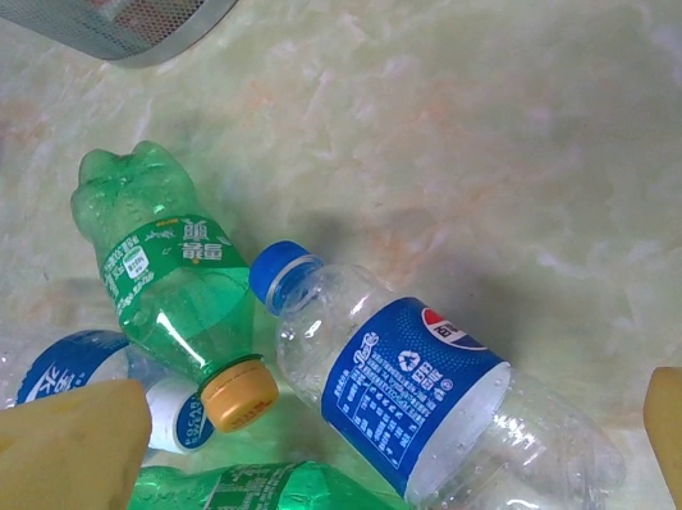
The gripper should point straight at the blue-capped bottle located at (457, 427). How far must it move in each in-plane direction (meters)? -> right 0.019, down 0.049
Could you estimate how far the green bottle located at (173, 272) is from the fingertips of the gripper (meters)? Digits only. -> 0.154
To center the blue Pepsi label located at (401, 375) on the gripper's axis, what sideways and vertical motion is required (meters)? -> right 0.003, down 0.044
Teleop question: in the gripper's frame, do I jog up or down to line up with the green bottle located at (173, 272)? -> down
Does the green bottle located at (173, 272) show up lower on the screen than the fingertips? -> no
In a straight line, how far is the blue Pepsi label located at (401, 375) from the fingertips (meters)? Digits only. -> 0.068
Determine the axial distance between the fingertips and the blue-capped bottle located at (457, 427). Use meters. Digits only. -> 0.036
